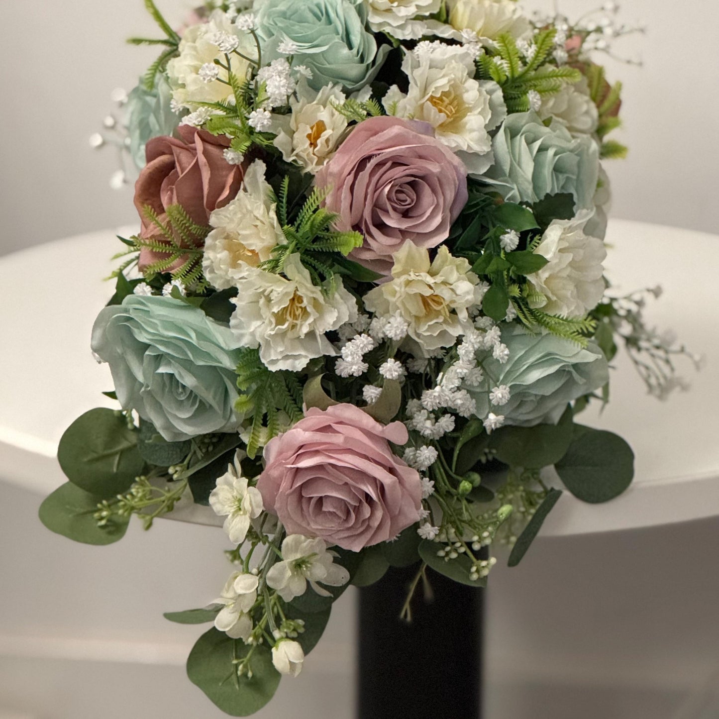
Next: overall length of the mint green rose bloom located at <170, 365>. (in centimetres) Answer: 8.9
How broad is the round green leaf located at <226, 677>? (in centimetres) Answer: 4.9
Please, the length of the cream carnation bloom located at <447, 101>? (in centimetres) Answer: 7.0
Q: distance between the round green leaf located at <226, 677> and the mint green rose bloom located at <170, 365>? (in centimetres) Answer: 17.0
